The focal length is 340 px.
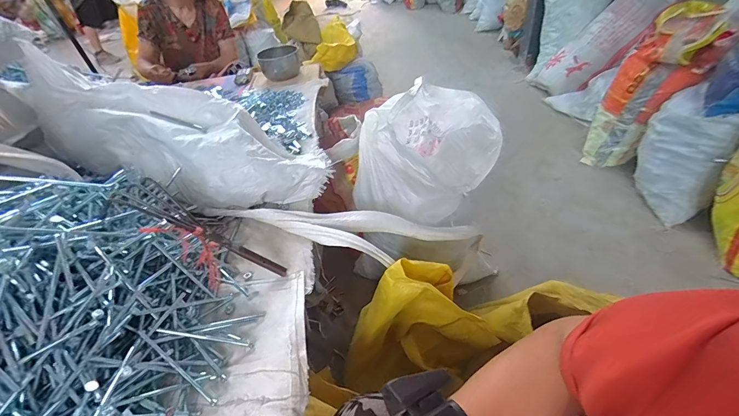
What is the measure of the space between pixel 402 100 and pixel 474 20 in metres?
2.167

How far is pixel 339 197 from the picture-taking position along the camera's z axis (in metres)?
1.138

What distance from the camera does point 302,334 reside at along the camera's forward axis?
1.642 ft

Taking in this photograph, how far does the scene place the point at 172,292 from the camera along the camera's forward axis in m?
0.524

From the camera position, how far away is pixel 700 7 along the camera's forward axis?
39.60 inches

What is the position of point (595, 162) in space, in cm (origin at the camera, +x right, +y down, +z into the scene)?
(90.8, -18.2, 136.5)

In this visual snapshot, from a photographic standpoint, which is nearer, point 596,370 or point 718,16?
point 596,370

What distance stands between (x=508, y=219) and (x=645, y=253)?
405 mm

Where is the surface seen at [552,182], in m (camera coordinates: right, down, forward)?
(0.725, -0.101, 1.347)

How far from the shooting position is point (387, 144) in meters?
0.877

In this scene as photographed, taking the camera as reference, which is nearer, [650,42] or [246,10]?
[650,42]

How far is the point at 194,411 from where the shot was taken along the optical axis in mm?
442

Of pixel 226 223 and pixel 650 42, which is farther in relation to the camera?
pixel 650 42

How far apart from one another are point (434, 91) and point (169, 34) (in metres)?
1.182

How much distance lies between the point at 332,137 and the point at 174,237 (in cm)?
72.9

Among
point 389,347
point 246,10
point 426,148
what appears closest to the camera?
point 389,347

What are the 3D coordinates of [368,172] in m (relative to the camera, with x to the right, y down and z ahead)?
(-0.004, -0.091, 0.878)

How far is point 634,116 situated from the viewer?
1.233 m

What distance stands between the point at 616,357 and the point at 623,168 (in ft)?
4.337

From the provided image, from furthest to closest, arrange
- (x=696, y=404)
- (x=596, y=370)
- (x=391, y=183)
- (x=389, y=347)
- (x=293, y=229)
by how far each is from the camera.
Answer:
(x=391, y=183)
(x=389, y=347)
(x=293, y=229)
(x=596, y=370)
(x=696, y=404)

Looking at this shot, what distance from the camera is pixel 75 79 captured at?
0.707 meters

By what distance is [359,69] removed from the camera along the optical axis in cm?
155.2

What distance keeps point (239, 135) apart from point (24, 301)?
409mm
